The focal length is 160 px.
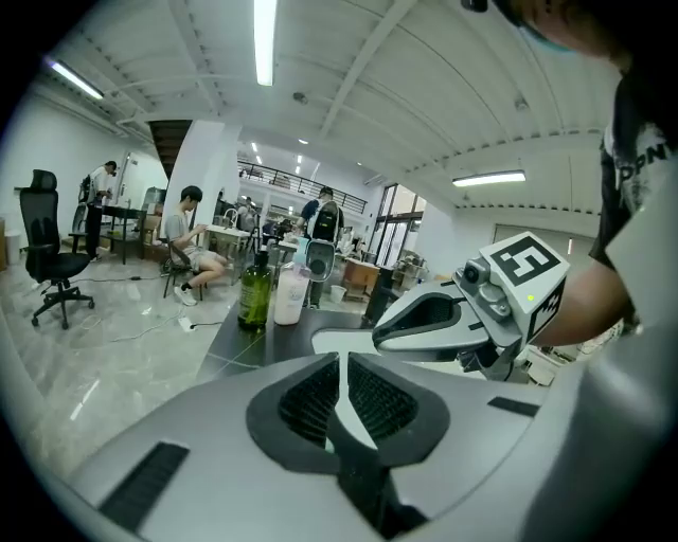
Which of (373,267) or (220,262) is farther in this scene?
(373,267)

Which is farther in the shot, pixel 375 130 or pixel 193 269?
pixel 375 130

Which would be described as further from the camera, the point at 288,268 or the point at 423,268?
the point at 423,268

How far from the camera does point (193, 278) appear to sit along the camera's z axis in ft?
4.233

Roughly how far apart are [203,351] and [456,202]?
531.5cm

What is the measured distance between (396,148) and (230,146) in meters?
2.837

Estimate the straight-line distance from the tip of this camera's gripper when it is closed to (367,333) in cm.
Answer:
33.4

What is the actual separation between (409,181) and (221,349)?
3.931m

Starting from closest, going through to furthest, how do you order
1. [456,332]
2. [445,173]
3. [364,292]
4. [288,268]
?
[456,332], [288,268], [445,173], [364,292]

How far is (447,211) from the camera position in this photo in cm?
367.2

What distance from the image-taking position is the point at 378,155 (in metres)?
2.656

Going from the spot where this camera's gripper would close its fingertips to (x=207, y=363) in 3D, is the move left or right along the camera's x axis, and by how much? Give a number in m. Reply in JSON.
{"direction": "left", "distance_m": 0.206}

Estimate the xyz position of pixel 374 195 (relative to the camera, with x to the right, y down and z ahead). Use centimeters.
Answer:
(131.0, -321.6, 607.5)

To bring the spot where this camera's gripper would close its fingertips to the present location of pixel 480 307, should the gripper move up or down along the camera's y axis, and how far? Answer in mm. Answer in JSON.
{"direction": "up", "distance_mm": 21}

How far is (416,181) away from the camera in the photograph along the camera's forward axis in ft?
10.138

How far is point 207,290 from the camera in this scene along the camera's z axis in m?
1.713

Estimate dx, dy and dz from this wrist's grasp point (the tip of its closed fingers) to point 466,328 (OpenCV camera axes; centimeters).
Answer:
(10.2, -0.5, 0.7)

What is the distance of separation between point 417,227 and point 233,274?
5.660m

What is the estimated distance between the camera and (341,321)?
0.446 meters

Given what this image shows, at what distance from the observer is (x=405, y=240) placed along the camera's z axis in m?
5.773

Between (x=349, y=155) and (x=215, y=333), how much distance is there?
10.836 feet

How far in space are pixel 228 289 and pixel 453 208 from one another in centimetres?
535.9

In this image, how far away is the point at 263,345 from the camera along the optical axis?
25.9 centimetres

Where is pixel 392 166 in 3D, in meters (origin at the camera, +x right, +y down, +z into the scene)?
(1.021, -2.192, 2.828)

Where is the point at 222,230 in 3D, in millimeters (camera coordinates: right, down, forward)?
(-1818, -668, 2066)

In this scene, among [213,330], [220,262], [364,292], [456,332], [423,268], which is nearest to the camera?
[456,332]

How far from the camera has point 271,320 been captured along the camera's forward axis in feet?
1.114
